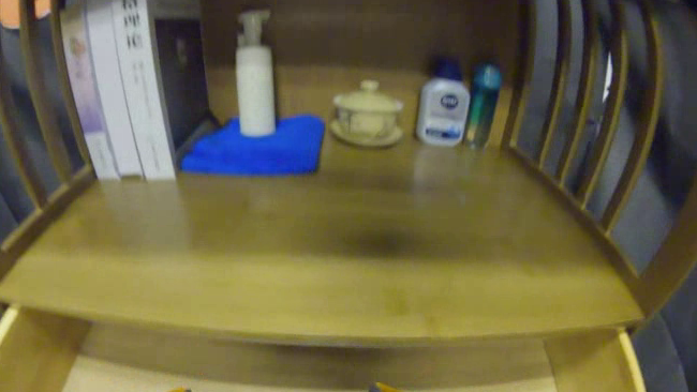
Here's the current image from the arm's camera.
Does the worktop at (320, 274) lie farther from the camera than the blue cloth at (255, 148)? Nope.
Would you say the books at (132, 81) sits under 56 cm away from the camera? Yep.
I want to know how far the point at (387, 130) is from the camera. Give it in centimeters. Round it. ~40 cm.
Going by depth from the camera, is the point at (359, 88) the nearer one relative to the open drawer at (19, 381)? Nope.
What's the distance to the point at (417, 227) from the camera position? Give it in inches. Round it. ~11 in.
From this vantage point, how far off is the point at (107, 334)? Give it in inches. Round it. ~10 in.
